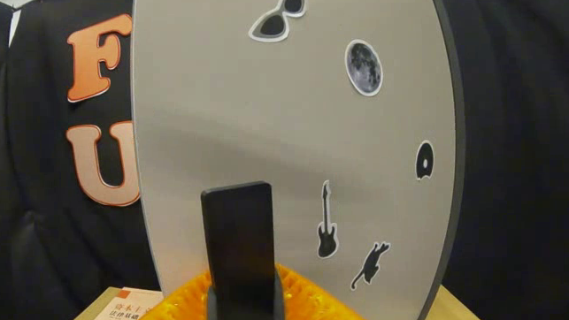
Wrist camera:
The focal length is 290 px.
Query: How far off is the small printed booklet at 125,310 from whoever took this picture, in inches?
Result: ~20.6 in
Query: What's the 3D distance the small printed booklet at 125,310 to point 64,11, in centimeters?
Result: ~114.1 cm
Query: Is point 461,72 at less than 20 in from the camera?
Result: no
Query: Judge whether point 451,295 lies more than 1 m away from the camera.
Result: no
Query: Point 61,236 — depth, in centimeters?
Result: ~74.8 cm
